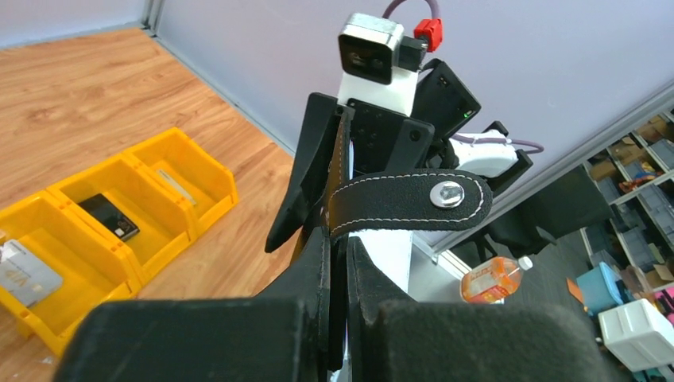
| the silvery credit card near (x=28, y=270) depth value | 441 mm |
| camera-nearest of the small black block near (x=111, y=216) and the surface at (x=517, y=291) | the small black block near (x=111, y=216) |
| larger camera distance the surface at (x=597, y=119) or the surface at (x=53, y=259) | the surface at (x=597, y=119) |
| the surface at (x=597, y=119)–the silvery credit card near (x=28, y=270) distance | 1017 mm |
